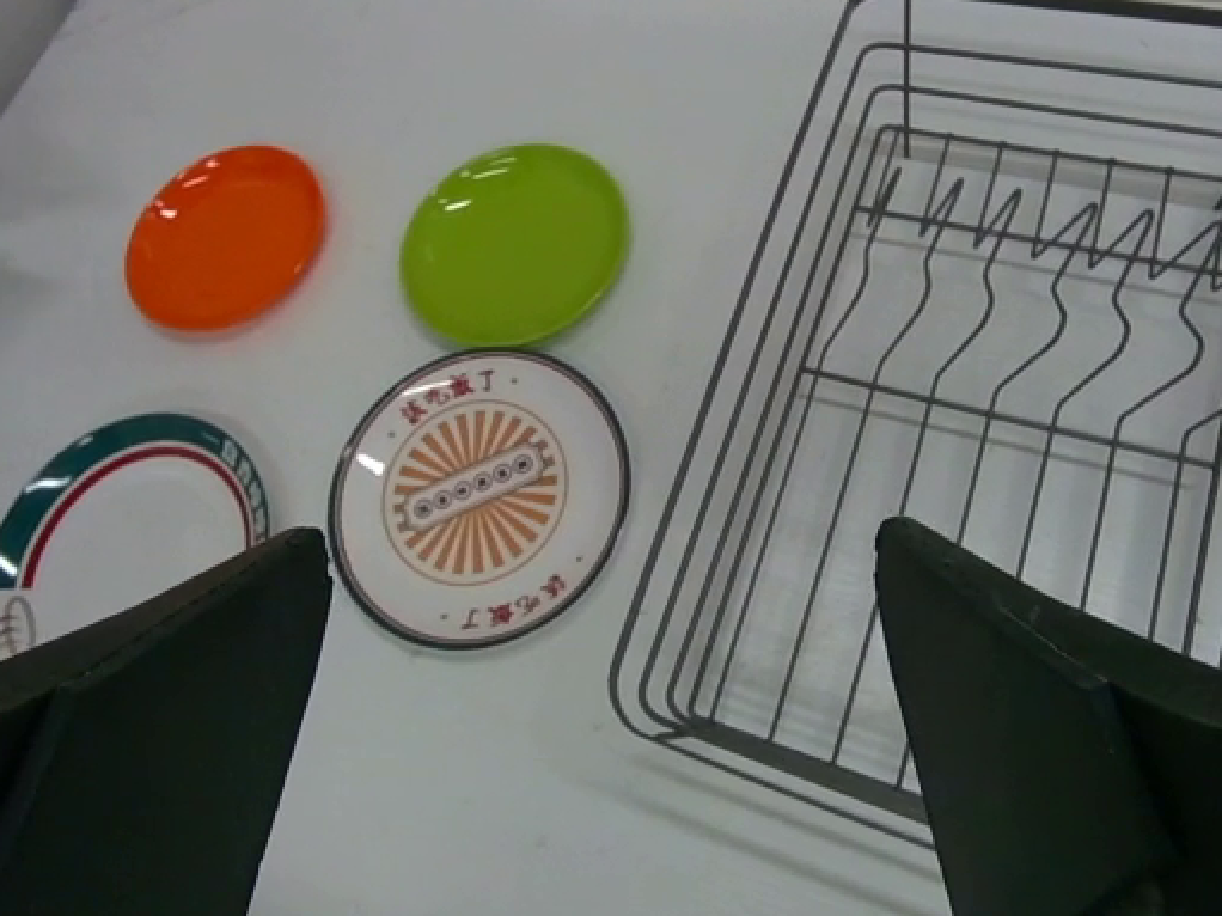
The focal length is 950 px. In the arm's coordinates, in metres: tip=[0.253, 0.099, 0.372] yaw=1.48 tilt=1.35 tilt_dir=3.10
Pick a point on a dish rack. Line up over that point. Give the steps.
Dish rack: pixel (1051, 319)
Spot straight below the gripper: (772, 784)
Gap right in the picture ≈ 0.171 m
Gap up in the picture ≈ 0.232 m
Picture right, in the arm's axes = (cos(yaw), sin(yaw)) = (cos(1.48), sin(1.48)) = (0.091, 0.996)
Picture up, in the arm's axes = (-sin(yaw), cos(yaw)) = (-0.996, 0.091)
Move = gap right × picture right + gap up × picture up = 0.171 × (0.091, 0.996) + 0.232 × (-0.996, 0.091) = (-0.216, 0.191) m
New position = tip + move = (0.253, 0.099) + (-0.216, 0.191) = (0.037, 0.290) m
Length of the move = √((-0.216)² + 0.191²) = 0.288 m
Lined up before the move (within 0.02 m)? 0.288 ≥ 0.02, so no
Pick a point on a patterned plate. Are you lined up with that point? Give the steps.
Patterned plate: pixel (481, 479)
Spot straight below the gripper: (772, 784)
Gap right in the picture ≈ -0.153 m
Gap up in the picture ≈ 0.167 m
Picture right, in the arm's axes = (cos(yaw), sin(yaw)) = (cos(1.48), sin(1.48)) = (0.091, 0.996)
Picture up, in the arm's axes = (-sin(yaw), cos(yaw)) = (-0.996, 0.091)
Move = gap right × picture right + gap up × picture up = -0.153 × (0.091, 0.996) + 0.167 × (-0.996, 0.091) = (-0.180, -0.137) m
New position = tip + move = (0.253, 0.099) + (-0.180, -0.137) = (0.073, -0.038) m
Length of the move = √((-0.180)² + (-0.137)²) = 0.226 m
Lined up (within 0.02 m)? 0.226 ≥ 0.02, so no
